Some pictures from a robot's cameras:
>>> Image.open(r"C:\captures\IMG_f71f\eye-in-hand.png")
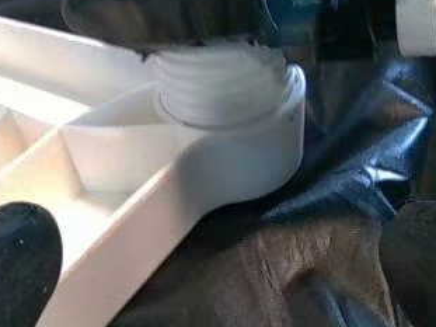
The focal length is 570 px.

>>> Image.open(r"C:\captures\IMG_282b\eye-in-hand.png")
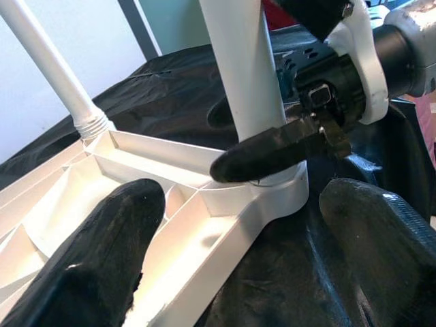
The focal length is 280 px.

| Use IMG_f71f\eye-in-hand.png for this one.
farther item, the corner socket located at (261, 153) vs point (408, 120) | point (408, 120) |
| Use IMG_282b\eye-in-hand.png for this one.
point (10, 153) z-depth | 23.6 inches |
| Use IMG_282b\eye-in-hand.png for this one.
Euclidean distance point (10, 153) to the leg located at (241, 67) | 25.3 inches |
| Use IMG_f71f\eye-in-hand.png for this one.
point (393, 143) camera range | 8.7 inches |
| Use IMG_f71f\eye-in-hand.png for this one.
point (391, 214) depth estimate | 7.8 inches |
